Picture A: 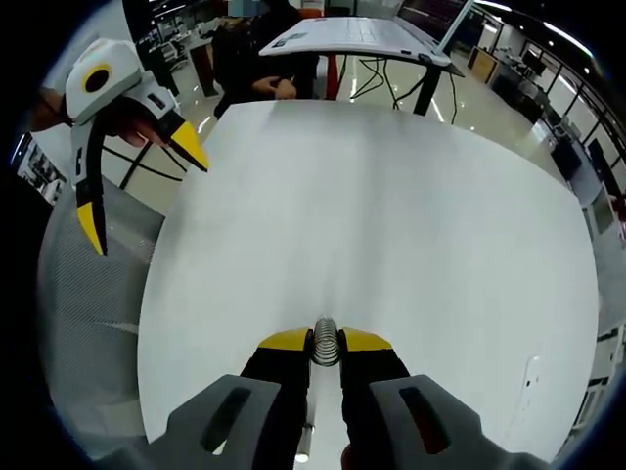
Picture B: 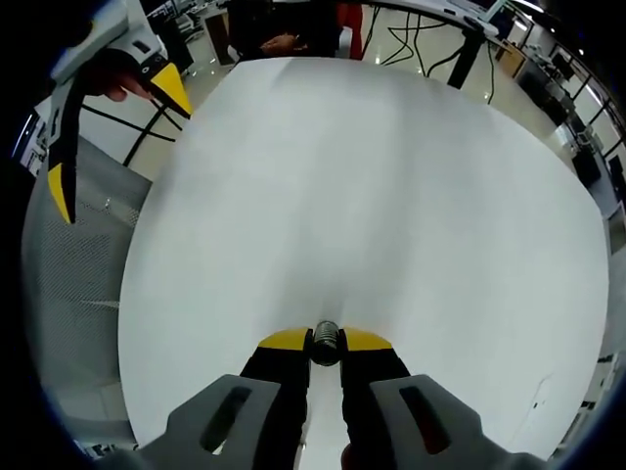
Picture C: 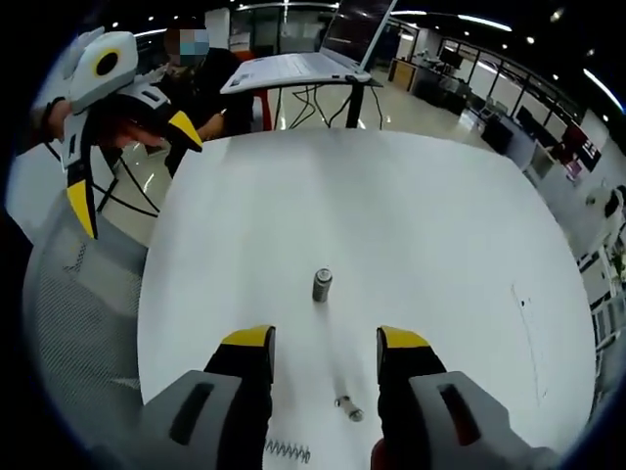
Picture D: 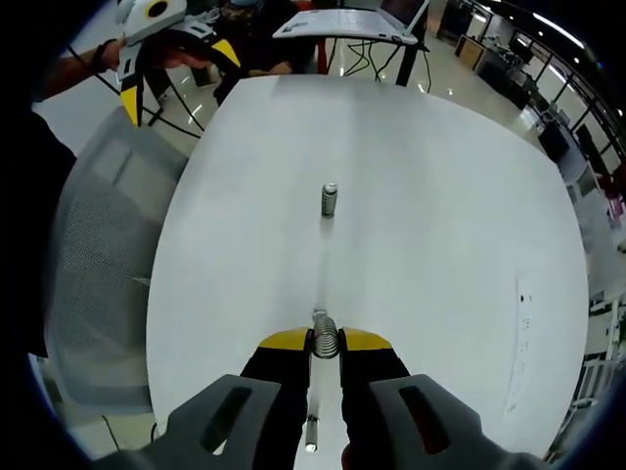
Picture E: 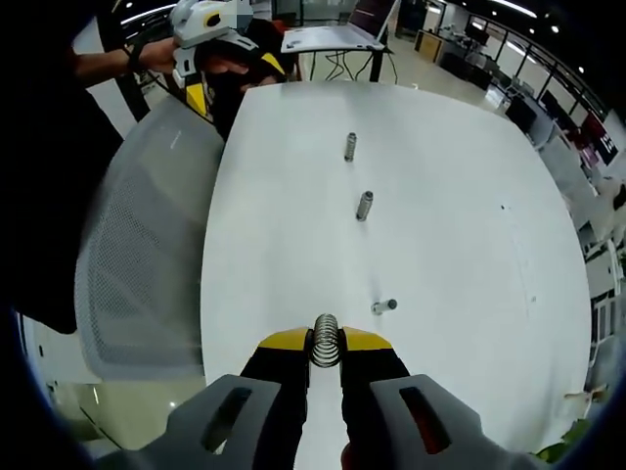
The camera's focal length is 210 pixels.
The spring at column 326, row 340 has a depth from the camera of 10.9 cm.
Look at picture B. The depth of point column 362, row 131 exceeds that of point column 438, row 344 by 5.6 cm.
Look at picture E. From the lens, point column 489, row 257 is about 27.8 cm away.
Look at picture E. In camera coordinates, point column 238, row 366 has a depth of 21.3 cm.
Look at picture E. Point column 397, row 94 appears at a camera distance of 47.9 cm.
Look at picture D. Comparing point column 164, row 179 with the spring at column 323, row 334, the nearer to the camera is the spring at column 323, row 334.
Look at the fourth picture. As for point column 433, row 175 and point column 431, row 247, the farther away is point column 433, row 175.
